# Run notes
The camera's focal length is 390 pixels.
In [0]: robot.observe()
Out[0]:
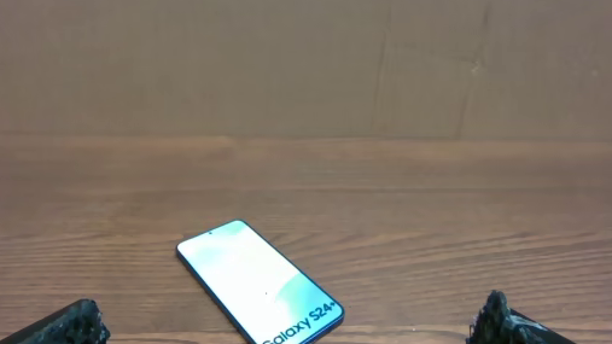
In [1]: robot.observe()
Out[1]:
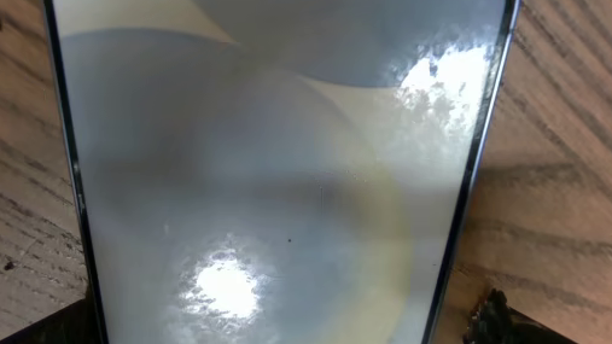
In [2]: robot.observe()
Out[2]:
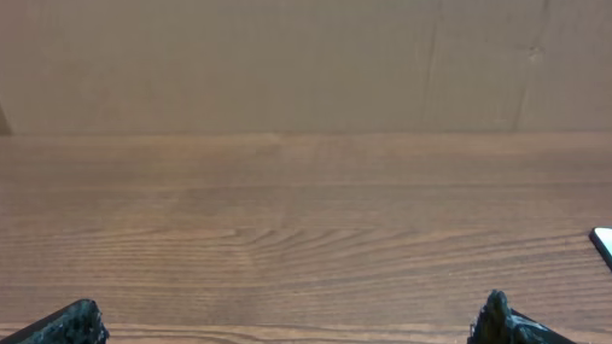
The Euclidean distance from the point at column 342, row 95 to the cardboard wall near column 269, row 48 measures 12.8 cm.
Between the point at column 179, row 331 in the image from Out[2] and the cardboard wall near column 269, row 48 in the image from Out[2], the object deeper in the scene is the cardboard wall near column 269, row 48 in the image from Out[2].
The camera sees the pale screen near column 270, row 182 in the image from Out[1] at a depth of 8.1 cm.
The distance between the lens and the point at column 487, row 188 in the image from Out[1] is 8.5 cm.
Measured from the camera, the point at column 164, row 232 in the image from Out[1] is 8.4 cm away.
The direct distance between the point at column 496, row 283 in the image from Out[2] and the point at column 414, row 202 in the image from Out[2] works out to 13.4 cm.
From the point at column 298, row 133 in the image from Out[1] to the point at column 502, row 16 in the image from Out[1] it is 4.3 cm.
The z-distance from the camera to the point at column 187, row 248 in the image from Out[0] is 36.1 cm.
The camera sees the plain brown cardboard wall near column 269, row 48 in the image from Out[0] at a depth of 56.0 cm.
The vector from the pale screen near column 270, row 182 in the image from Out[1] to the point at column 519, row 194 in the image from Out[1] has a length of 5.4 cm.
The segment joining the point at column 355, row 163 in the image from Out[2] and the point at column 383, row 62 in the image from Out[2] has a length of 16.4 cm.
